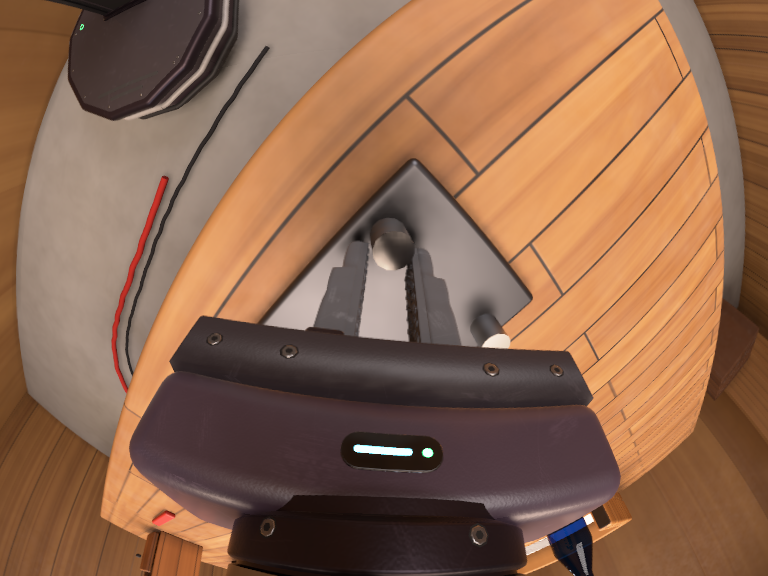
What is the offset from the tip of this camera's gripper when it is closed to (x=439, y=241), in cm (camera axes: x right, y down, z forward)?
(2.9, -1.2, 0.5)

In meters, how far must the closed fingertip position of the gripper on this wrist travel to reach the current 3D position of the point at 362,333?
0.06

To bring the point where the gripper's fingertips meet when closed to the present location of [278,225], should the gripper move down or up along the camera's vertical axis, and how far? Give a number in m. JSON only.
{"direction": "up", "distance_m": 0.021}

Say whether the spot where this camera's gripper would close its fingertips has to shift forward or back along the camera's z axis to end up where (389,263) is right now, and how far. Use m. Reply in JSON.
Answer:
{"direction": "back", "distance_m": 0.019}

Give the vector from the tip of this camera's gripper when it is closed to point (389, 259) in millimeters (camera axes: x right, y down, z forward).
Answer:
(1, 1, -20)

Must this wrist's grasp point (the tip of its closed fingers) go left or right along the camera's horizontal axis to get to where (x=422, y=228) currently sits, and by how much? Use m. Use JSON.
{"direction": "right", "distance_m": 0.019}

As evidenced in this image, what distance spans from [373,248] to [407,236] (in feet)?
0.05

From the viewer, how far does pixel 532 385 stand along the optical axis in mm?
69

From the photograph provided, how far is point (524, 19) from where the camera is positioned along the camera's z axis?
114 millimetres

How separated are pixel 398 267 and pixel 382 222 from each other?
0.082ft

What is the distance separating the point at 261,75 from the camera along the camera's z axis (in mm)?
697

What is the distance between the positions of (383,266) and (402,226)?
2.3 centimetres

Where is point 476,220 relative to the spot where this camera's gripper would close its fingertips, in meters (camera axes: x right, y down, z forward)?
(0.053, -0.026, 0.010)

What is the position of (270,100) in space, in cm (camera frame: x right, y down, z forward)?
(-33.4, -55.2, 74.1)

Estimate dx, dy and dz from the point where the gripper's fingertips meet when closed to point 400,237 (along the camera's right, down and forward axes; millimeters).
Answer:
(6, -9, -25)

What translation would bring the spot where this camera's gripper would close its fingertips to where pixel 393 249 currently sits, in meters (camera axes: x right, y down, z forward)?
(0.002, -0.003, -0.022)

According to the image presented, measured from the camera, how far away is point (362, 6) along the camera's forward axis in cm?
62.3

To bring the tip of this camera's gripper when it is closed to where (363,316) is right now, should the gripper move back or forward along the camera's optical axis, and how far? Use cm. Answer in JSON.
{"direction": "forward", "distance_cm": 2.4}

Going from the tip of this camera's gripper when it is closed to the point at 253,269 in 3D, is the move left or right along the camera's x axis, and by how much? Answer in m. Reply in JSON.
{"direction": "left", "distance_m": 0.081}

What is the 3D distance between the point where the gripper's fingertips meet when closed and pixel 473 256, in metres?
0.05
